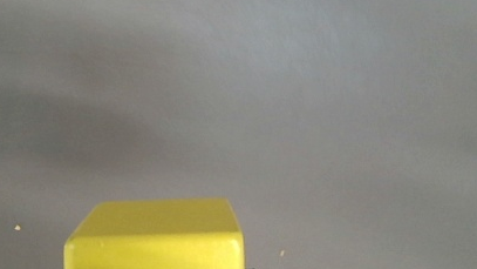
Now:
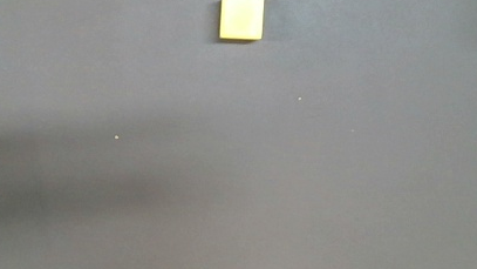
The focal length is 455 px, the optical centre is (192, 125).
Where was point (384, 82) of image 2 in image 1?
[391, 266]
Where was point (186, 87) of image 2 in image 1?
[133, 192]
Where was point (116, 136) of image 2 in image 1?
[14, 225]
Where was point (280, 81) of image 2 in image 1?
[261, 224]
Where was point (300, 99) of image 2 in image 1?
[279, 253]
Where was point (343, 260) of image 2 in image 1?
out of view
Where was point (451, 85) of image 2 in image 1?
out of view
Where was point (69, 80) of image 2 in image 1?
out of view
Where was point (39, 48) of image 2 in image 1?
out of view
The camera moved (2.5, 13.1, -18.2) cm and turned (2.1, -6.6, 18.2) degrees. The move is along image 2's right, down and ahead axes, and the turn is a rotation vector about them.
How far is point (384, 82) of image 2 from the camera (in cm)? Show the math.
Same point in image 1: (391, 266)
Lens distortion: small
With the camera's turn undone = (391, 266) rotated by (-2.1, 6.6, -18.2) degrees = (499, 211)
Shift in y = 211 − 82 = 129 px
Pixels from centre = 211 − 125 = 86 px
Depth = (focal length × move down − pixels from centre × move ahead) / shift = (455 × 13.1 − 86 × (-18.2)) / 129 = (5960.5 − (-1565.2)) / 129 = 7525.7 / 129 = 58.3 cm
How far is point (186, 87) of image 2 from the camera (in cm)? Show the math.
Same point in image 1: (133, 192)
Lens distortion: small
With the camera's turn undone = (133, 192) rotated by (-2.1, 6.6, -18.2) degrees = (211, 215)
Shift in y = 215 − 87 = 128 px
Pixels from centre = 215 − 125 = 90 px
Depth = (focal length × move down − pixels from centre × move ahead) / shift = (455 × 13.1 − 90 × (-18.2)) / 128 = (5960.5 − (-1638)) / 128 = 7598.5 / 128 = 59.4 cm
